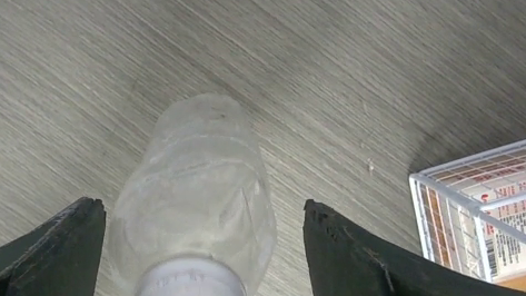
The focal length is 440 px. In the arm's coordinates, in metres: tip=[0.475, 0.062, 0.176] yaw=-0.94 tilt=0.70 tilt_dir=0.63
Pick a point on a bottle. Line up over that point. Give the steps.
Bottle: at (194, 226)
Where the gripper would land: (203, 210)
Error right in the picture ≈ -0.003 m
Error up in the picture ≈ 0.003 m
Picture right, in the arm's axes = (cos(yaw), sin(yaw)) = (cos(-0.94), sin(-0.94)) = (0.590, -0.808)
Picture up, in the arm's axes = (-sin(yaw), cos(yaw)) = (0.808, 0.590)
Move = error right * picture right + error up * picture up = -0.003 * (0.590, -0.808) + 0.003 * (0.808, 0.590) = (0.001, 0.004) m
New position = tip + move = (0.475, 0.062) + (0.001, 0.004) = (0.476, 0.066) m
Length of the move = sqrt(0.001^2 + 0.004^2) = 0.004 m
Lined up before moving (within 0.02 m)? 0.004 < 0.02, so yes
